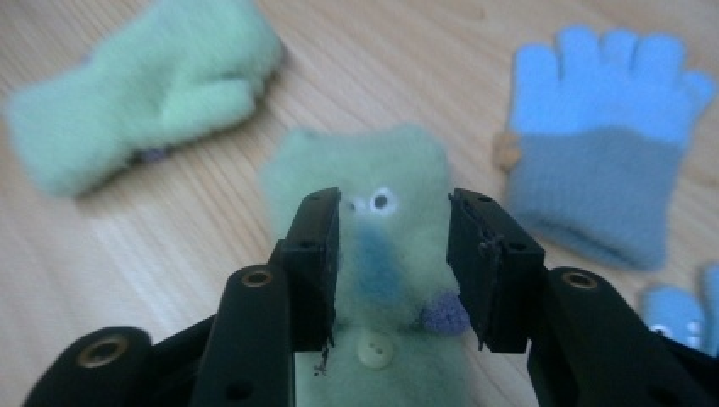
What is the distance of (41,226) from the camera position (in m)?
0.145

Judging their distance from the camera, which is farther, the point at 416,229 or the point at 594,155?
the point at 594,155

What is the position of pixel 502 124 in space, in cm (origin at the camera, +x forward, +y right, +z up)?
(17.0, 6.7, 3.6)

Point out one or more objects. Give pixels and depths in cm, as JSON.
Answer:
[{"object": "plain green mitten", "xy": [144, 90], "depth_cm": 14.5}, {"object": "blue glove", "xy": [601, 144], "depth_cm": 15.1}]

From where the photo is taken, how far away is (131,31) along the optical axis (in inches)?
6.38

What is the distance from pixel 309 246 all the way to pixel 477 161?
11.2 cm

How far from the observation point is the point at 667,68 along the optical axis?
0.559 feet

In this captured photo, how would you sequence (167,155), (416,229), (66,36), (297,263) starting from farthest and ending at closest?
(66,36) → (167,155) → (416,229) → (297,263)

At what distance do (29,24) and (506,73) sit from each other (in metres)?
0.244

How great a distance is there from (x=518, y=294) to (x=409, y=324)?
0.109 ft

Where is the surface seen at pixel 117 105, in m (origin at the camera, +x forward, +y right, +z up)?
(0.142, -0.093, 0.038)

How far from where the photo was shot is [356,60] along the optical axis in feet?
0.604

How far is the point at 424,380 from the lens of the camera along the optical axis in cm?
9.2

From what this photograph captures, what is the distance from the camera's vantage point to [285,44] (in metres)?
0.187

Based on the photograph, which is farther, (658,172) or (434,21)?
(434,21)

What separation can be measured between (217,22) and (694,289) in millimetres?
217

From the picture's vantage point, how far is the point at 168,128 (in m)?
0.146

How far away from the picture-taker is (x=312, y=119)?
0.555 feet
